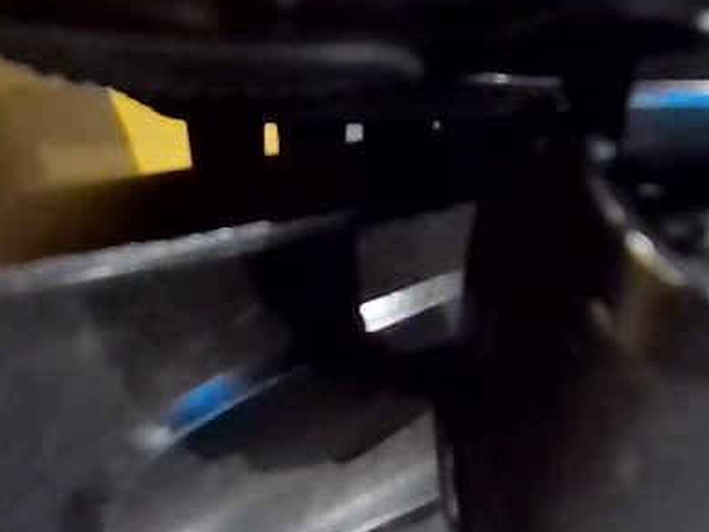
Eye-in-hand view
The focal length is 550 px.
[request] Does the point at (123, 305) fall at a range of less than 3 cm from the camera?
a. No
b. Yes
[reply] a
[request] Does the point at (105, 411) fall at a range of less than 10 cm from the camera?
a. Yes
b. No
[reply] a
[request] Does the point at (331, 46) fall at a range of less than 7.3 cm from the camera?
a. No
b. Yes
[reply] b
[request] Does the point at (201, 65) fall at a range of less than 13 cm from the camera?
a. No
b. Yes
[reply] b
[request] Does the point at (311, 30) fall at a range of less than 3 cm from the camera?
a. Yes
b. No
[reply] b
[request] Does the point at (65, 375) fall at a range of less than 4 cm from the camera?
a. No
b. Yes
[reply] a
